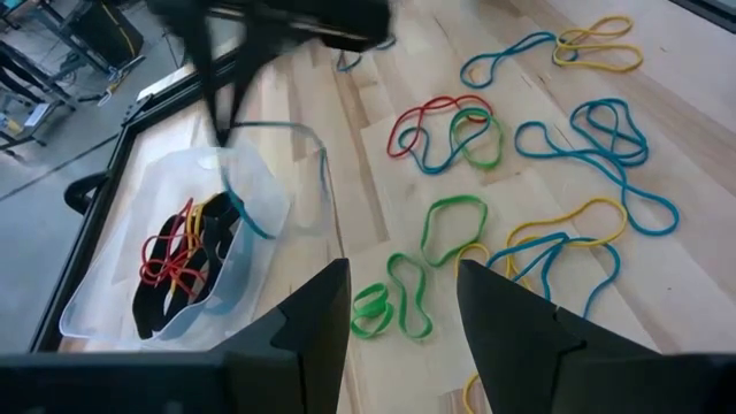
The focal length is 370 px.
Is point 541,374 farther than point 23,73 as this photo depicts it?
No

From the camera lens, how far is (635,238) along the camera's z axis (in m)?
0.241

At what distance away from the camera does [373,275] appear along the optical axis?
1.006ft

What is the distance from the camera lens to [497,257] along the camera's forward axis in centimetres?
26.9

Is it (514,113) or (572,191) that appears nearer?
(572,191)

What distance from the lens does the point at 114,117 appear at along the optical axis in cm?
331.5

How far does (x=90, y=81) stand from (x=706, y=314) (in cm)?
504.9

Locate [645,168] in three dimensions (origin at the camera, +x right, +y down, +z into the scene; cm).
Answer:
(19.6, -3.0, 26.4)

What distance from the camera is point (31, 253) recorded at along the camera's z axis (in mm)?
2522

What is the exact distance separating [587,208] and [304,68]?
0.441 m

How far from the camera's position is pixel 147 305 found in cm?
34.4

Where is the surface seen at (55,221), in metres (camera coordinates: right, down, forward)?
(-2.270, 0.077, 2.649)

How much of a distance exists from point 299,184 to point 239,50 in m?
0.212

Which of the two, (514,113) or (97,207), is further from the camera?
(97,207)

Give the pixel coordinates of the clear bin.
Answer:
[173,270]

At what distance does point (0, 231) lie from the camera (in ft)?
9.548

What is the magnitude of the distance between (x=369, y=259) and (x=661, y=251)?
8.01 inches

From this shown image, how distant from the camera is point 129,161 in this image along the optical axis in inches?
24.53
